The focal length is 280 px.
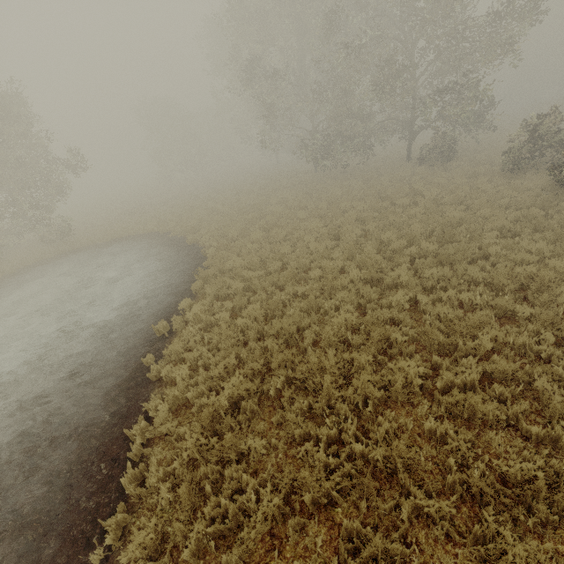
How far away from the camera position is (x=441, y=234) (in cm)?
1009

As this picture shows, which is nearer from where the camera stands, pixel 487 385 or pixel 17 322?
pixel 487 385

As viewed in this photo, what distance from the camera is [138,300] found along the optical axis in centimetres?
1125

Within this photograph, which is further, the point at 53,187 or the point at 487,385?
the point at 53,187

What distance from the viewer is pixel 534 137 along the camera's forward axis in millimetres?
14422

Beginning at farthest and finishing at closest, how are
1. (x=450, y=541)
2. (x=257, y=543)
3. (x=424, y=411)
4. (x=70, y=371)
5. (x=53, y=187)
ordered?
(x=53, y=187)
(x=70, y=371)
(x=424, y=411)
(x=257, y=543)
(x=450, y=541)

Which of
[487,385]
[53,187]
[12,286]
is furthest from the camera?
[53,187]

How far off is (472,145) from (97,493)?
32.3 meters

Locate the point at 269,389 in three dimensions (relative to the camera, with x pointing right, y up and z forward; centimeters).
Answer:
(-26, -221, 581)

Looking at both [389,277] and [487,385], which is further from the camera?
[389,277]

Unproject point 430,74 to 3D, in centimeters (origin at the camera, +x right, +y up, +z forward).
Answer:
(1121, 1566, 2128)

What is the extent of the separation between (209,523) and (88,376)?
5.67m

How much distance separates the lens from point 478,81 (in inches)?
649

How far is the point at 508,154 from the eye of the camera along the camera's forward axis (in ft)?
50.5

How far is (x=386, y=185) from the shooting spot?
60.7 ft

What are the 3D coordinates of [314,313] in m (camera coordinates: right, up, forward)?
(0.85, -0.83, 7.46)

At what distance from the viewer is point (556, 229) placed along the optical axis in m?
8.47

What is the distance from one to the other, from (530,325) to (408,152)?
21.3 metres

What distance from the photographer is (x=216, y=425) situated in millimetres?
5000

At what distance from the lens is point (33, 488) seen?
5125 mm

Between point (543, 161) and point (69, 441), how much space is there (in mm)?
23887

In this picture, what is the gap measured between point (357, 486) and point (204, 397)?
3.41 metres
